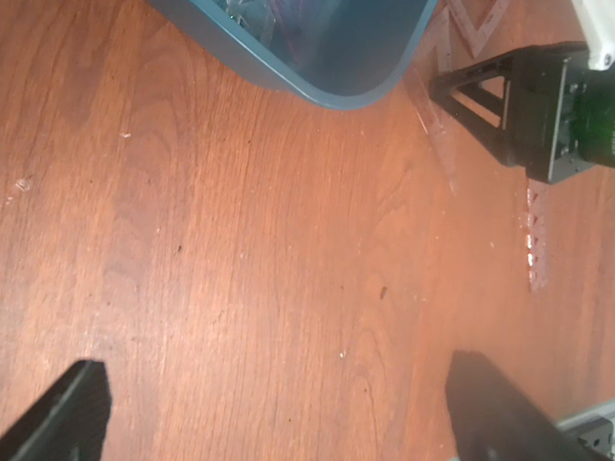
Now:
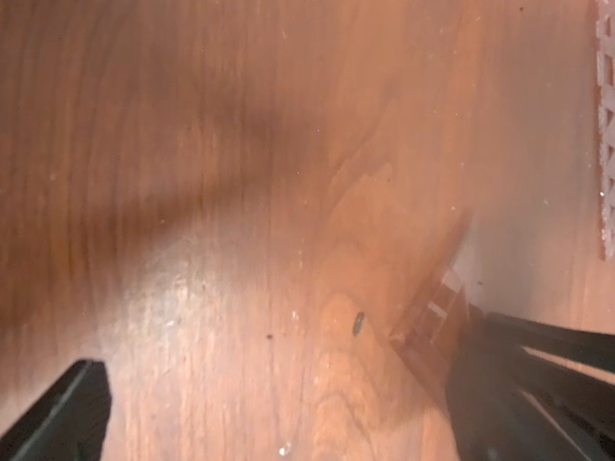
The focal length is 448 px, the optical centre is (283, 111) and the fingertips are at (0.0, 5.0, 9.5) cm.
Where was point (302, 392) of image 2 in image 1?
[353, 323]
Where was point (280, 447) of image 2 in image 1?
[341, 352]
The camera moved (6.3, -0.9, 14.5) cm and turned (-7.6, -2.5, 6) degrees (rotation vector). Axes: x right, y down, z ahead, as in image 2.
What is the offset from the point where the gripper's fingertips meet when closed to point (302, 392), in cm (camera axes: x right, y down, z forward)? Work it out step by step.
In image 1: (353, 323)
Lens distortion: small
Without the rotation = (353, 323) rotated by (7.6, 2.5, -6) degrees = (387, 247)
Shift in y = 247 - 392 = -145 px
Pixels from centre = 247 - 111 = 136 px
Depth = (focal length * move down - pixels from centre * move ahead) / shift = (448 * (-0.9) - 136 * 14.5) / (-145) = (-403.2 - 1972) / (-145) = -2375.2 / (-145) = 16.4 cm
Right of the camera ≈ 0.7 cm
Down from the camera ≈ 9.7 cm
From the fingertips = (right, down, depth) - fingertips = (0.7, 9.7, 16.4) - (0.0, 5.0, 9.5) = (0.7, 4.7, 6.9) cm
Would closing now pinch that exact spot? no
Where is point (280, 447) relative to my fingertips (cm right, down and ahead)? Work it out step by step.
In image 1: (341, 352)
Lens distortion: small
Without the rotation = (341, 352) rotated by (7.6, 2.5, -6) degrees = (378, 274)
Shift in y = 274 - 447 = -173 px
Pixels from centre = 274 - 111 = 163 px
Depth = (focal length * move down - pixels from centre * move ahead) / shift = (448 * (-0.9) - 163 * 14.5) / (-173) = (-403.2 - 2363.5) / (-173) = -2766.7 / (-173) = 16.0 cm
Right of the camera ≈ -0.1 cm
Down from the camera ≈ 11.2 cm
From the fingertips = (right, down, depth) - fingertips = (-0.1, 11.2, 16.0) - (0.0, 5.0, 9.5) = (-0.1, 6.2, 6.5) cm
Would closing now pinch that exact spot? no
